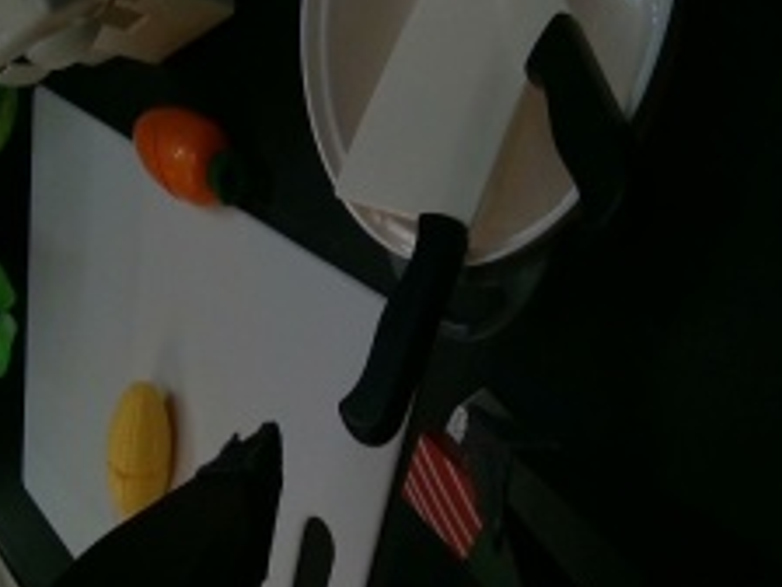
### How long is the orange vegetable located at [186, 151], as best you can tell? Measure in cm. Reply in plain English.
around 6.8 centimeters

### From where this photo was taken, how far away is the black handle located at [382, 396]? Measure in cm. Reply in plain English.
14.4 centimeters.

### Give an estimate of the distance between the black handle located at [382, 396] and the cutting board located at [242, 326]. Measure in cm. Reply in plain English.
roughly 17.8 centimeters

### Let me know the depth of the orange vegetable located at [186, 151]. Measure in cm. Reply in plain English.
Estimated at 28.4 centimeters.

